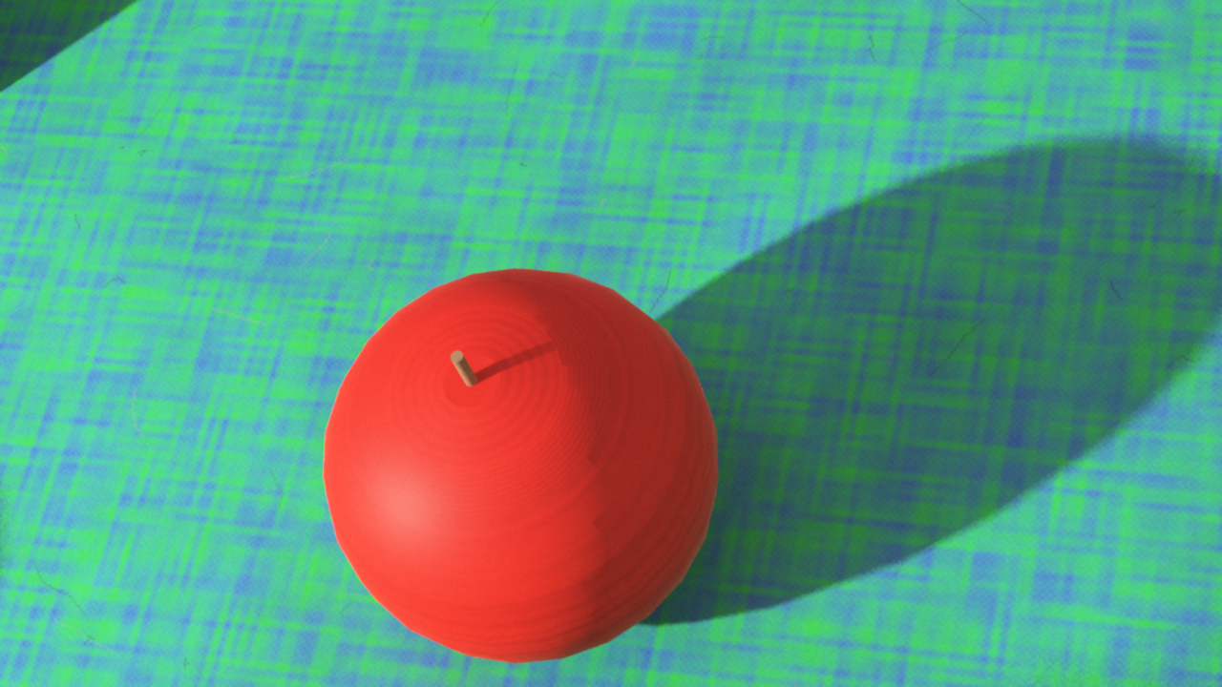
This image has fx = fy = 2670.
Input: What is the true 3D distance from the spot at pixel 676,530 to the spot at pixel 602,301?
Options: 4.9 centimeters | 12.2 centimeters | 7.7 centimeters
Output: 4.9 centimeters
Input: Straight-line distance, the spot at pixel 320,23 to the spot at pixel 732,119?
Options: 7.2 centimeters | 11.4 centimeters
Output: 11.4 centimeters
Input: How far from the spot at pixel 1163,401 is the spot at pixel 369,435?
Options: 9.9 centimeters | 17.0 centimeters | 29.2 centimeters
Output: 17.0 centimeters
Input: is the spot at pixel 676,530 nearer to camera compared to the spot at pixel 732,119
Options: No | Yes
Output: Yes
